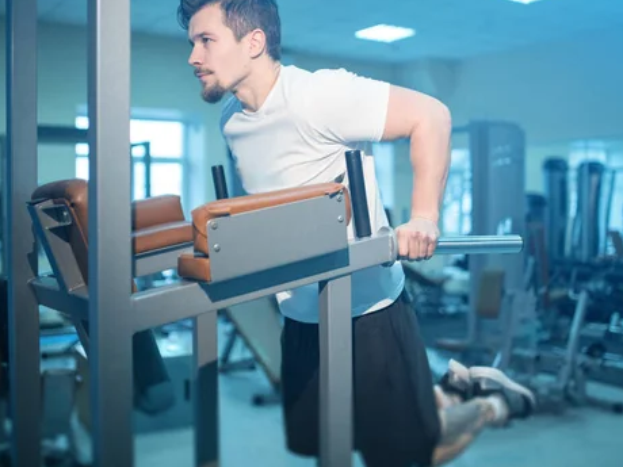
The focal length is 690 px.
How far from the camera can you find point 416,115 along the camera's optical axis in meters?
1.24

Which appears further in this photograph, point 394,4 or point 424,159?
point 394,4

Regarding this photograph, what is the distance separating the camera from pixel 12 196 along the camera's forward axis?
1325 mm

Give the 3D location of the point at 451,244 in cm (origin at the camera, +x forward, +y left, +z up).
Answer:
(119, -24, -2)

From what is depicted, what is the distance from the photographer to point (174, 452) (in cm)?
304

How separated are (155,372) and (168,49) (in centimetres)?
102

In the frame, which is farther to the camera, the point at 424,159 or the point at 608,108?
the point at 608,108

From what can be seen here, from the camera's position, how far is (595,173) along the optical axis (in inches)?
240

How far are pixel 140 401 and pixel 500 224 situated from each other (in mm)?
3682

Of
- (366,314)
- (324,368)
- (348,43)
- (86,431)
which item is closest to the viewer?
(324,368)

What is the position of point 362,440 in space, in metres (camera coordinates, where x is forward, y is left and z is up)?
(1.39, -0.10, -0.42)

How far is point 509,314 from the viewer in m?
3.70

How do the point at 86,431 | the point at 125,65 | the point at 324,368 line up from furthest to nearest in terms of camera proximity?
the point at 86,431, the point at 324,368, the point at 125,65

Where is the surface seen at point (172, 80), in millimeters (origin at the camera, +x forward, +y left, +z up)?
(1921, 387, 427)

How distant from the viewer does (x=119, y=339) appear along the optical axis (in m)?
0.91

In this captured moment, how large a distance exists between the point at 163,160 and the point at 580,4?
11.7 ft

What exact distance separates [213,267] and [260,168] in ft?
1.54

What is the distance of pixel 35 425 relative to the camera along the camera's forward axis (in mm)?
1317

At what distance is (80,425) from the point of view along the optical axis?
135 inches

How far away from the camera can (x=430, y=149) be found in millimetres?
1231

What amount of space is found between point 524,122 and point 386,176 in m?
3.23

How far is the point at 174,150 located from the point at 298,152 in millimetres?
3058
